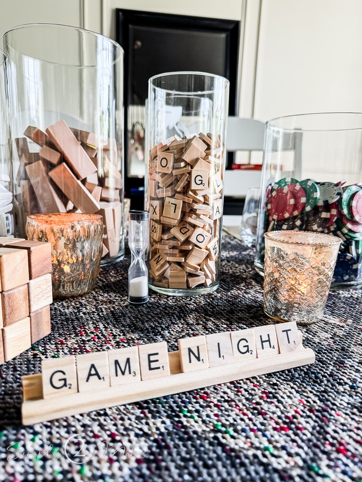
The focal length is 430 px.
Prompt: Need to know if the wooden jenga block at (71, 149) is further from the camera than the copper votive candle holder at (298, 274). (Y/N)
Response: Y.

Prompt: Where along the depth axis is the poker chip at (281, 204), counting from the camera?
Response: About 434 millimetres.

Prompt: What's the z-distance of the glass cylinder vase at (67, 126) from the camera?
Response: About 450 millimetres.

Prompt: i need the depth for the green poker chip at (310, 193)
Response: About 414 millimetres.

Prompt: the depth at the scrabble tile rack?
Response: About 265 millimetres.

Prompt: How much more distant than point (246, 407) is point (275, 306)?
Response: About 95 millimetres.

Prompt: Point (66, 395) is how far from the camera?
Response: About 252 millimetres.

